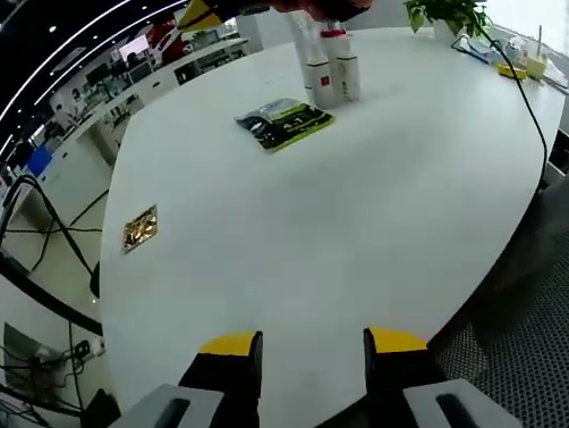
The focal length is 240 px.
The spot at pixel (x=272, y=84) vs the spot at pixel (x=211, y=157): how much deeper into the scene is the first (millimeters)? It's 167 mm farther away.
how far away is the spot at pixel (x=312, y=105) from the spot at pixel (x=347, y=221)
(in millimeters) I'd say 263 mm.
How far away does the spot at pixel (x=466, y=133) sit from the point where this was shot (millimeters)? Somewhere near 257 mm.
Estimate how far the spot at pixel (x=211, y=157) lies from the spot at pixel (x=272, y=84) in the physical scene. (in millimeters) 290 mm
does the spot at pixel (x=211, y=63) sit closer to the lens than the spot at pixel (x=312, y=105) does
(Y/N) N
